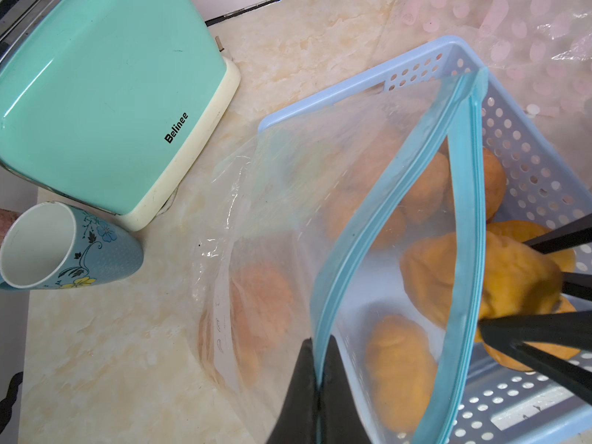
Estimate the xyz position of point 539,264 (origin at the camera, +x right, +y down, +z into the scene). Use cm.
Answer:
(14.1, 2.3, 13.3)

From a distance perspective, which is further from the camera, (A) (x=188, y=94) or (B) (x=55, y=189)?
(A) (x=188, y=94)

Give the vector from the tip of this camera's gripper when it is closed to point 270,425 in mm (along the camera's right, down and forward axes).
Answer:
(-31, 138, 154)

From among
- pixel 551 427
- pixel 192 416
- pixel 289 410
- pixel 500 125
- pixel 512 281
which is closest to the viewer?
pixel 289 410

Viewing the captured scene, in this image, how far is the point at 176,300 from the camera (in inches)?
13.04

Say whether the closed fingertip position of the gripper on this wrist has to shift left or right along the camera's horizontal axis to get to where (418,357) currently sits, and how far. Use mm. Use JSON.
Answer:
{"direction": "right", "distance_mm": 101}

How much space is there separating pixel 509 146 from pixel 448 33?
0.225 metres

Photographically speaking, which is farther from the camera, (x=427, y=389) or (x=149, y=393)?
(x=149, y=393)

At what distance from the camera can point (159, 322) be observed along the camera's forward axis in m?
0.328

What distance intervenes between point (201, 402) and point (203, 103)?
348mm

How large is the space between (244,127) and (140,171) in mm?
151

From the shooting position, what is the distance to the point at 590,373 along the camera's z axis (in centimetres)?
11.0

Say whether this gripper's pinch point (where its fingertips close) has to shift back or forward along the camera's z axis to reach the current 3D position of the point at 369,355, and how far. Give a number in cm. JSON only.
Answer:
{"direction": "forward", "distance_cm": 13.7}

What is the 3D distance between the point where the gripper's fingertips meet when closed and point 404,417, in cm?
17.5

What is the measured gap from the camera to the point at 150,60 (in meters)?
0.270

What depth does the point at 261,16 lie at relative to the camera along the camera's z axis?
0.442 metres

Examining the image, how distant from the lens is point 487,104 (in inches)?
10.31

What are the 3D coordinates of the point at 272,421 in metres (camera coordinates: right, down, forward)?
(-0.022, 0.180, 0.249)

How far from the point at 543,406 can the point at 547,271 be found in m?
0.128

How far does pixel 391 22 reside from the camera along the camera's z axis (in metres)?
0.386

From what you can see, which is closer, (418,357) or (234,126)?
(418,357)

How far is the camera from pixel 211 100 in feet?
1.174

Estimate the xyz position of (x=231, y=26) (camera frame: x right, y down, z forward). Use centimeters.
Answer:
(-11.4, -33.2, 44.6)

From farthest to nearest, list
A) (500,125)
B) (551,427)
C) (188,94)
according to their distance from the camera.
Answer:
(188,94)
(500,125)
(551,427)

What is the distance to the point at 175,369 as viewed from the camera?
0.309m

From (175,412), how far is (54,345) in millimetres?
184

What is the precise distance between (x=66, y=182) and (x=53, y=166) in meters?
0.019
